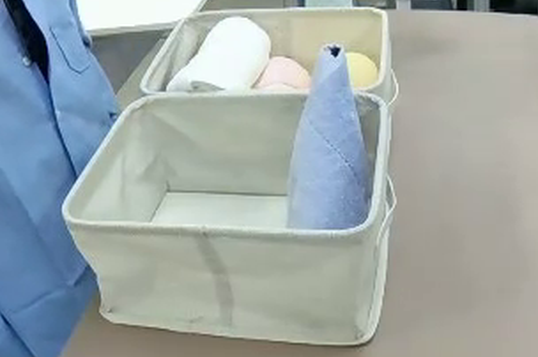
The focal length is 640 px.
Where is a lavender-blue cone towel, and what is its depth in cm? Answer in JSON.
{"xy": [330, 145], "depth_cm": 57.8}
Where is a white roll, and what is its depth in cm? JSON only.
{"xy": [220, 57], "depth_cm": 76.6}
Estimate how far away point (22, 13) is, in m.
0.600
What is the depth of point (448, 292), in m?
0.591
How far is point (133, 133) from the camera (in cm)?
70.4
